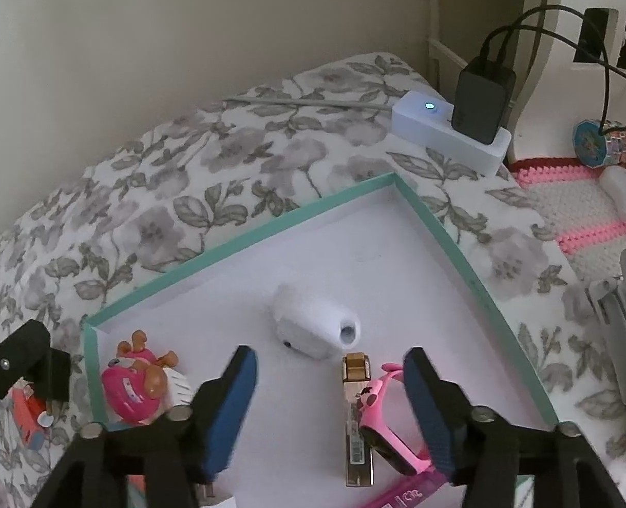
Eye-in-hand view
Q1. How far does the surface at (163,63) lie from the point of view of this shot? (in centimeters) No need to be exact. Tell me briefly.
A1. 35 centimetres, roughly.

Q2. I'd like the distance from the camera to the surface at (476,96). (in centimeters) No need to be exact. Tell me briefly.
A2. About 20 centimetres.

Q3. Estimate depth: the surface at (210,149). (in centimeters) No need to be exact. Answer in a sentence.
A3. The depth is 34 centimetres.

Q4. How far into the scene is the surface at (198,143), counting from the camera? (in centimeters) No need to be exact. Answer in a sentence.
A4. That's 35 centimetres.

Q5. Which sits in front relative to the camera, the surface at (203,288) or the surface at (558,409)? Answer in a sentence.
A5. The surface at (558,409) is closer to the camera.

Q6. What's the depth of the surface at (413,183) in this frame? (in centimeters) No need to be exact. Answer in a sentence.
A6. The camera is 26 centimetres from the surface at (413,183).

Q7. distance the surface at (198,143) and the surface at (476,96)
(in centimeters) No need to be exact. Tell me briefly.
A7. Looks like 30 centimetres.

